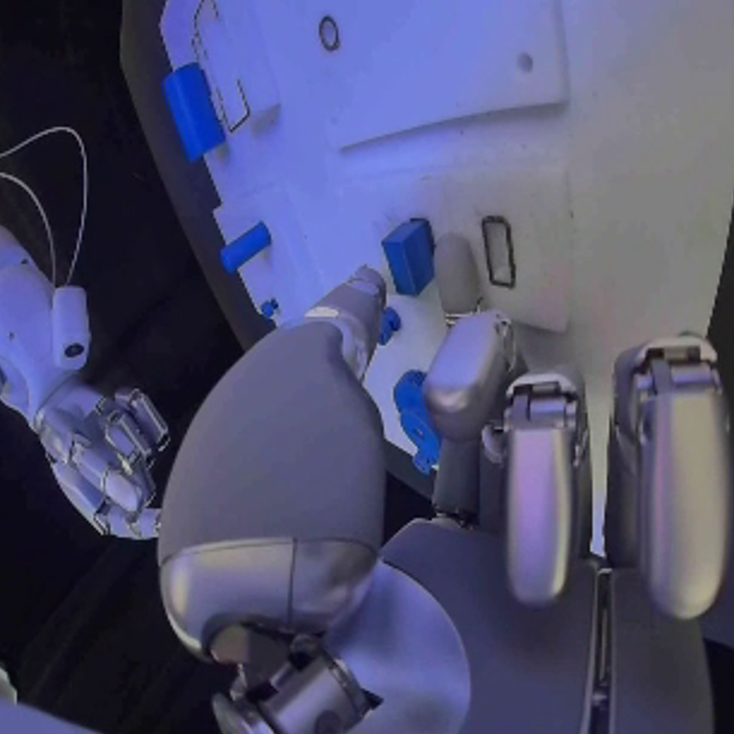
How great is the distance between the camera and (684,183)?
5.7 centimetres

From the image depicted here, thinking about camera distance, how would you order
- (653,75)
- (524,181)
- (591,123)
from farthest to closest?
(524,181) → (591,123) → (653,75)

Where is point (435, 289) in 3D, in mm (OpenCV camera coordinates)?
(35, -32, 162)

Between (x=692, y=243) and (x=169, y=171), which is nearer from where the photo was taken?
(x=692, y=243)

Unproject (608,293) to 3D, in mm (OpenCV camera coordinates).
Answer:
(87, -21, 95)

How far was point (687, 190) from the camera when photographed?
58 mm

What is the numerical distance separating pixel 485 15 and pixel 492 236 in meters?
0.06

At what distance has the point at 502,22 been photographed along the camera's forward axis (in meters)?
0.07

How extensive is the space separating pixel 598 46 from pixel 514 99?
0.03 meters

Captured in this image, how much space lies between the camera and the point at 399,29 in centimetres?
9.0

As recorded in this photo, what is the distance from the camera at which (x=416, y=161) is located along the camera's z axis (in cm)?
12.4

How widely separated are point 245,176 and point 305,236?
79 mm

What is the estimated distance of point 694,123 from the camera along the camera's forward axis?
0.155ft

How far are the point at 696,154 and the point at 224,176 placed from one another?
332mm

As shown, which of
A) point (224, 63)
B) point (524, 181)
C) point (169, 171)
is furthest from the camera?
point (169, 171)

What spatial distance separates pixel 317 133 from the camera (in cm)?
15.7

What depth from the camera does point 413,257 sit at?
13.0 centimetres

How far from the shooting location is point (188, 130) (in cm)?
21.0

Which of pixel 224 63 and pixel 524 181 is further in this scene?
pixel 224 63

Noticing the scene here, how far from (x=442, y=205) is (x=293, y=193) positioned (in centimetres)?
12.2

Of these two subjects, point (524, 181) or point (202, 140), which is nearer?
point (524, 181)

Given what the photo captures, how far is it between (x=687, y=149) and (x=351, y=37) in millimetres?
124

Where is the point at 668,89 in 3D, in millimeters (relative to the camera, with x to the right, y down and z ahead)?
(78, -60, 49)
